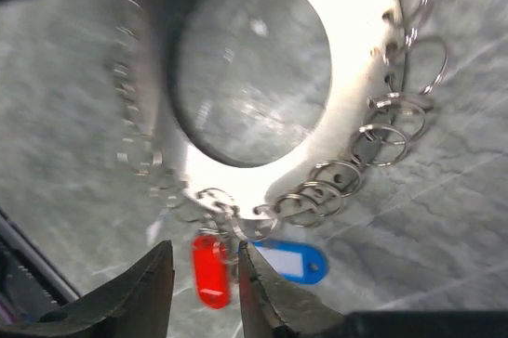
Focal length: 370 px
(1) In the camera image, the blue tag seen at (301, 264) is present on which side of the red-tagged key seen at (208, 253): right or left?
Solution: right
(2) Asked to hand over the left-hand one of the two as seen in the picture, which would you give, the blue tag seen at (301, 264) or the red-tagged key seen at (208, 253)?
Solution: the red-tagged key
